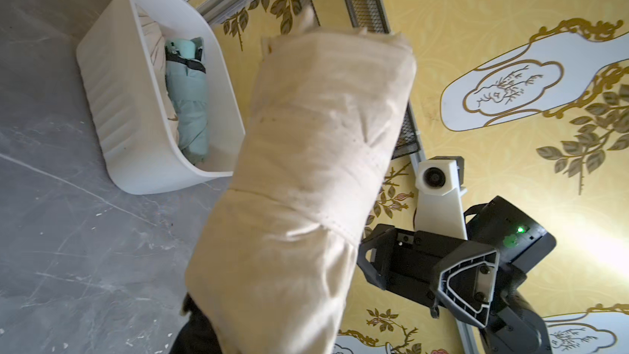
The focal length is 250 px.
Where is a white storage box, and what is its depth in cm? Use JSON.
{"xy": [147, 164], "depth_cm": 28.9}
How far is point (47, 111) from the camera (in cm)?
29.1
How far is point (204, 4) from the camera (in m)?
0.618
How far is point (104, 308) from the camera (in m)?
0.290
